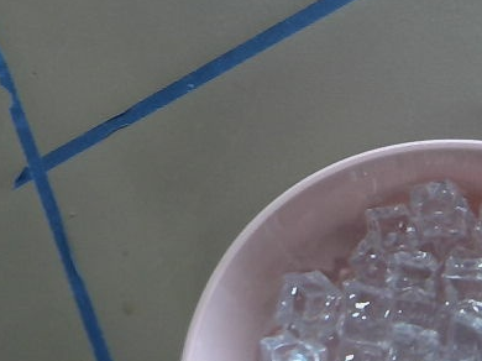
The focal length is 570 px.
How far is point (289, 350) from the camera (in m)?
0.259
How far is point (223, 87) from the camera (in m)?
0.332
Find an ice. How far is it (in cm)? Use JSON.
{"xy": [308, 310], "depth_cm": 26.2}
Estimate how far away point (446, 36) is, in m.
0.301
